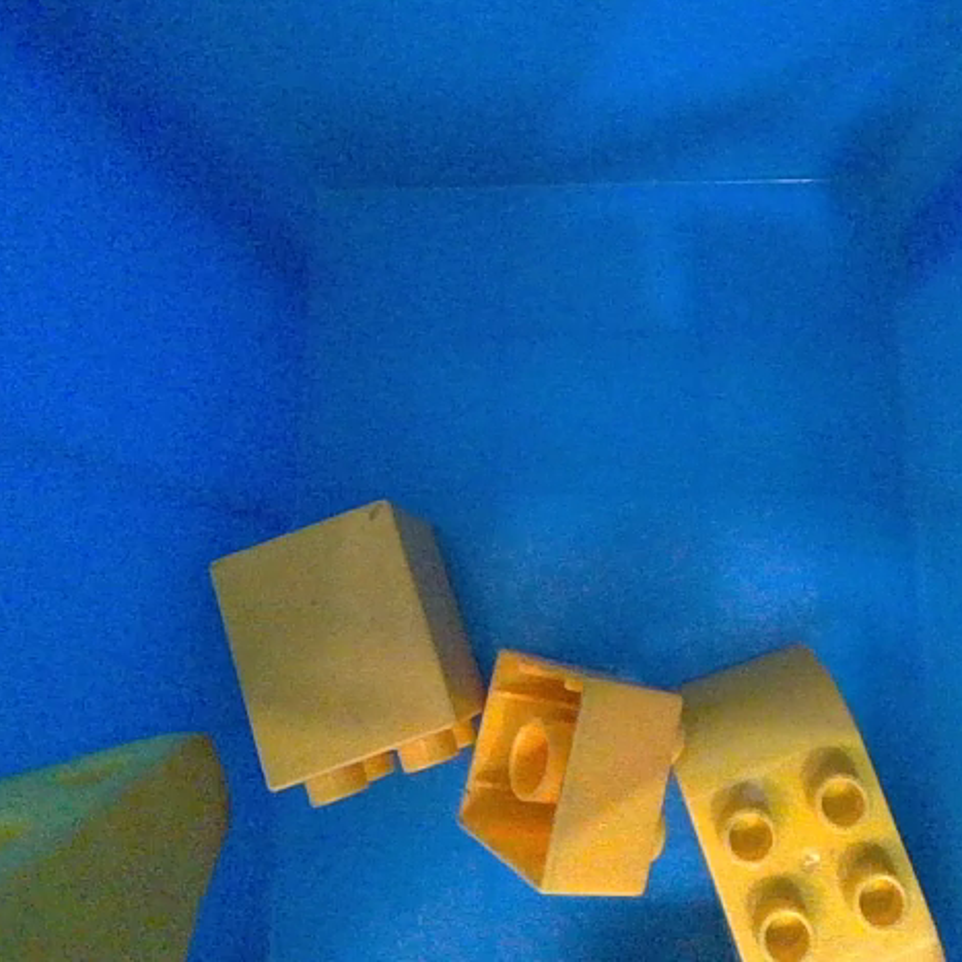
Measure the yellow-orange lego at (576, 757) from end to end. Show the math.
Actual size ≈ 3.3 cm
Edges: (545, 893), (596, 676)
Size in pixels = √((596 - 545)² + (893 - 676)²) = 223 px
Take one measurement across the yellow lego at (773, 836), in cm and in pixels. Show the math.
Actual size ≈ 3.1 cm
Edges: (707, 860), (882, 797)
Size in pixels = √((882 - 707)² + (860 - 797)²) = 186 px
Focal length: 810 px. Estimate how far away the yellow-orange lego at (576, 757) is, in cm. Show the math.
Distance = focal length × actual size / size in pixels = 810 × 3.3 / 223 = 12.0 cm
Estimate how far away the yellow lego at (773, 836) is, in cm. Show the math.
Distance = focal length × actual size / size in pixels = 810 × 3.1 / 186 = 13.5 cm
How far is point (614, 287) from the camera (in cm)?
17.1
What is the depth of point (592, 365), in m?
0.169
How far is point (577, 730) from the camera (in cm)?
12.5
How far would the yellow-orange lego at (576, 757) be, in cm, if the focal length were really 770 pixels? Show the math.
Distance = focal length × actual size / size in pixels = 770 × 3.3 / 223 = 11.4 cm
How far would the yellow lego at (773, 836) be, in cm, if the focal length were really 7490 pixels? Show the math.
Distance = focal length × actual size / size in pixels = 7490 × 3.1 / 186 = 124.8 cm
